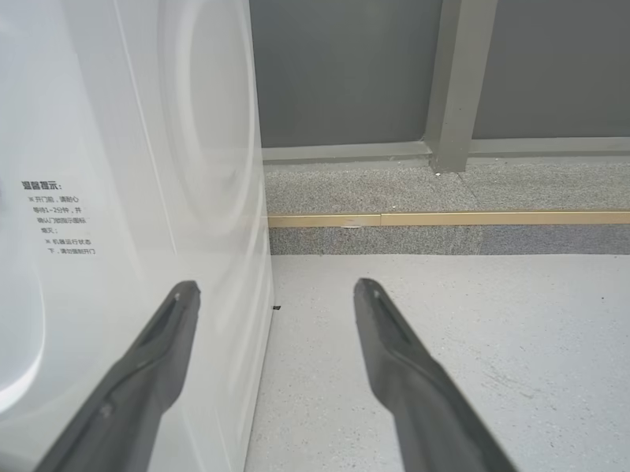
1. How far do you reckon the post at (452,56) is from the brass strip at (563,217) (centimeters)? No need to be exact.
46 centimeters
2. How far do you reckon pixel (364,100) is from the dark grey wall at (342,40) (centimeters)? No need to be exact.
17 centimeters
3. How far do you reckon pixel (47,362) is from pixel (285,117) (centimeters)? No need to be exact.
97 centimeters
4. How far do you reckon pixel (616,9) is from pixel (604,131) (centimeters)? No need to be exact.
32 centimeters
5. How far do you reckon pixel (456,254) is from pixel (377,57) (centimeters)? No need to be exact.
55 centimeters
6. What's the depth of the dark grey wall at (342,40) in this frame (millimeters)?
1016 millimeters
